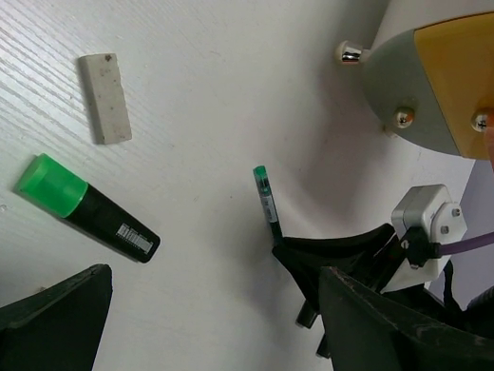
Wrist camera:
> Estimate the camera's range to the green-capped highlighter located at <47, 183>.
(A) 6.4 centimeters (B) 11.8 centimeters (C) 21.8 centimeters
C
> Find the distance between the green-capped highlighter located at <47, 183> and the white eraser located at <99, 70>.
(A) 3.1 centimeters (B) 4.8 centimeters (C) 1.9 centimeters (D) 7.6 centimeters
D
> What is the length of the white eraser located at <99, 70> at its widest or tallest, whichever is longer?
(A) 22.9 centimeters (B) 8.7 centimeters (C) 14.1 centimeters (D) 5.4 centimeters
D
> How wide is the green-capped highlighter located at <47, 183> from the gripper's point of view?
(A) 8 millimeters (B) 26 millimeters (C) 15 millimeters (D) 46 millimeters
B
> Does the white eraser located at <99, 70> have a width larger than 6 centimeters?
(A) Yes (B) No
B
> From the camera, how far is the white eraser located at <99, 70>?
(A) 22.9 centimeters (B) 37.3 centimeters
A
